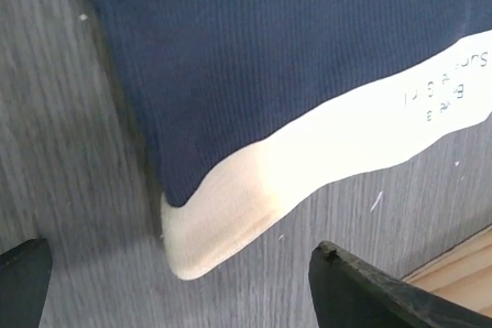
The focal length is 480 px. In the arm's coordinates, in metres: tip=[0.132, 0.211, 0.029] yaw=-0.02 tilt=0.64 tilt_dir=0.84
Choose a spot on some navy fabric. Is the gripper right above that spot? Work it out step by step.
Navy fabric: at (263, 14)
Spot straight below the gripper: (171, 245)
Offset right in the image ≈ 0.037 m
Offset up in the image ≈ 0.068 m
Image right, in the arm's axes = (cos(yaw), sin(yaw)) = (cos(-0.02), sin(-0.02)) = (1.000, -0.020)
Image up, in the arm's axes = (-sin(yaw), cos(yaw)) = (0.020, 1.000)
Move = offset right · image right + offset up · image up = 0.037 · (1.000, -0.020) + 0.068 · (0.020, 1.000) = (0.038, 0.067) m
Goal = tip + move = (0.132, 0.211) + (0.038, 0.067) = (0.170, 0.278) m
Distance to move = √(0.038² + 0.067²) = 0.077 m
Lined up (within 0.02 m)? 0.077 ≥ 0.02, so no
